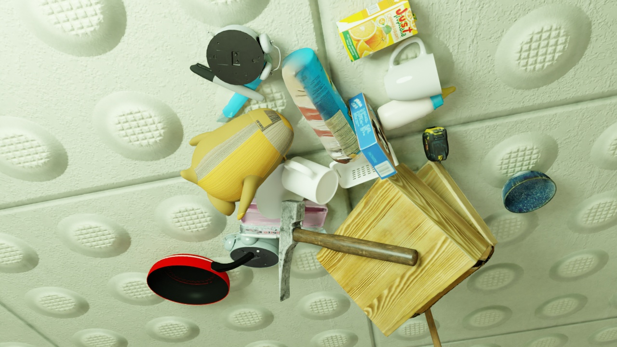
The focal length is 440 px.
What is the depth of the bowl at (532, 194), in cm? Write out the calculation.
Edge pixels: (502, 191), (556, 191)
Real size across the line of sight ≈ 12.2 cm
Size in pixels = 556 - 502 = 54 px
Distance from the camera = focal length × real size / size in pixels = 440 × 12.2 / 54 = 99.4 cm
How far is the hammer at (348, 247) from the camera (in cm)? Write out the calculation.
Edge pixels: (279, 253), (418, 253)
Real size across the line of sight ≈ 27.7 cm
Size in pixels = 418 - 279 = 139 px
Distance from the camera = focal length × real size / size in pixels = 440 × 27.7 / 139 = 87.7 cm
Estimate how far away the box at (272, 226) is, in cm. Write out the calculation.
Edge pixels: (241, 218), (324, 220)
Real size across the line of sight ≈ 18.9 cm
Size in pixels = √((324 - 241)² + (220 - 218)²) = 83 px
Distance from the camera = focal length × real size / size in pixels = 440 × 18.9 / 83 = 100.2 cm
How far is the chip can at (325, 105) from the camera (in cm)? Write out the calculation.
Edge pixels: (291, 52), (353, 158)
Real size across the line of sight ≈ 22.4 cm
Size in pixels = √((353 - 291)² + (158 - 52)²) = 123 px
Distance from the camera = focal length × real size / size in pixels = 440 × 22.4 / 123 = 80.1 cm
